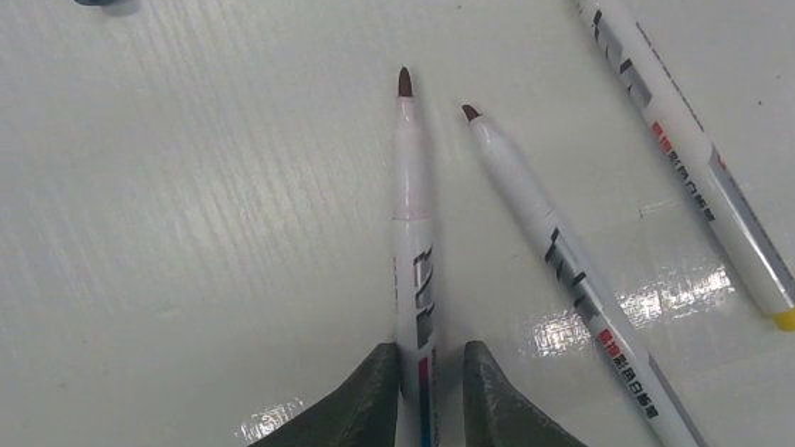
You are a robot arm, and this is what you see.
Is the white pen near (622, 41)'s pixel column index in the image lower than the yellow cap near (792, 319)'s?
Yes

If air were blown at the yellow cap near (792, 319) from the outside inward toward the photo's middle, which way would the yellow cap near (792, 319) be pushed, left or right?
Left

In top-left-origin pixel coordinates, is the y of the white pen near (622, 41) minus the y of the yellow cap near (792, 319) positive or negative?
Negative

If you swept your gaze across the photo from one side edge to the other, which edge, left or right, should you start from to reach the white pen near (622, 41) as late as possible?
Left

